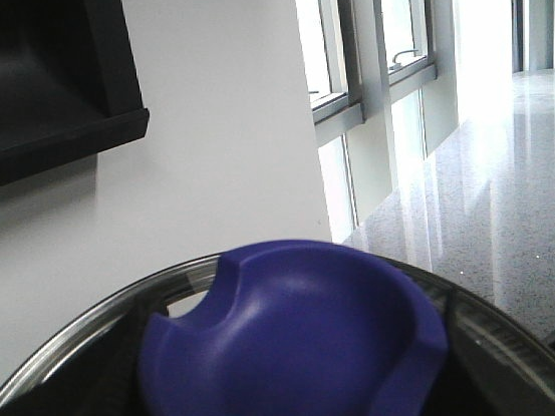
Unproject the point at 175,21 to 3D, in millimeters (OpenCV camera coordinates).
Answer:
(-106, -194, 512)

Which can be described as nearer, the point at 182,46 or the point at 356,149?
the point at 182,46

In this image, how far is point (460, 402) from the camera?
79mm

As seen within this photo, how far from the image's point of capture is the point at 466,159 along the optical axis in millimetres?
1157

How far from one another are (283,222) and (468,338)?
0.62 meters

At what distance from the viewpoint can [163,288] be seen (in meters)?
0.19

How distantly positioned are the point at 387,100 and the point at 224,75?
1.12 metres

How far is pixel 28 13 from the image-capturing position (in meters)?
0.37

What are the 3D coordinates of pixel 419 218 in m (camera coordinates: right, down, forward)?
(0.259, 0.018, 0.901)

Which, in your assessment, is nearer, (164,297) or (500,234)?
(164,297)

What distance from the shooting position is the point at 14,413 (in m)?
0.07

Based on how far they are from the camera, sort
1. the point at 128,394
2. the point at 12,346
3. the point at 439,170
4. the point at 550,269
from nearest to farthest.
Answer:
the point at 128,394, the point at 12,346, the point at 550,269, the point at 439,170

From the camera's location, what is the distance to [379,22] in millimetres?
1520

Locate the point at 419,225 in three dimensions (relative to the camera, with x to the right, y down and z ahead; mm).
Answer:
(252, 30, 875)

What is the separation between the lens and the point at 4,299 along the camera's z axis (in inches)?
15.62

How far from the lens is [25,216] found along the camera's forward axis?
40.8cm

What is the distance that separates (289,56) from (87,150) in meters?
0.39

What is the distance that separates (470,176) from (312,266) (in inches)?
40.31

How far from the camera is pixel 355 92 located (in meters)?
1.63

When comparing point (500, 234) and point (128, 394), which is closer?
point (128, 394)

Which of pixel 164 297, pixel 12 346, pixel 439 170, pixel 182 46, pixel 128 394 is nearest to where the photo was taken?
pixel 128 394

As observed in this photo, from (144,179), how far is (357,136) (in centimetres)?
127.4

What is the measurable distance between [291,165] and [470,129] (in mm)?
880
